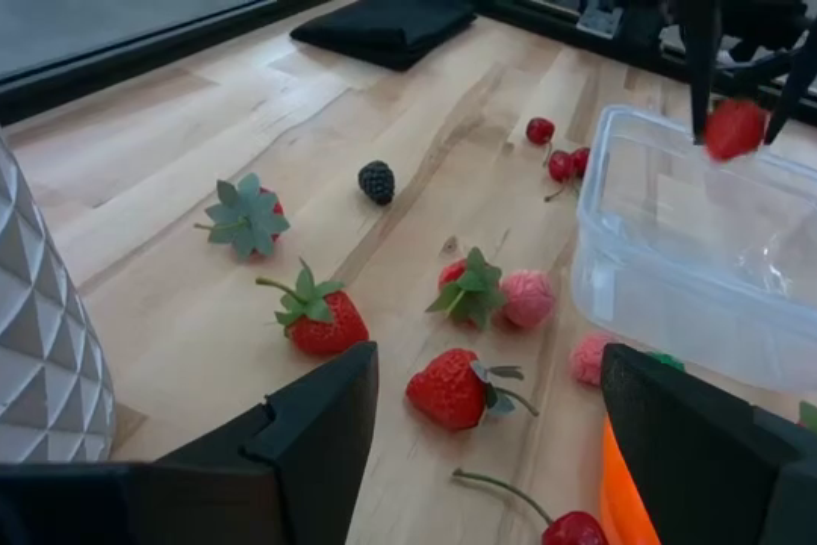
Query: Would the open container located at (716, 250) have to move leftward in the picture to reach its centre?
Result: yes
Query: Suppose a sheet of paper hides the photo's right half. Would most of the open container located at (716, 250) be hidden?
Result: yes
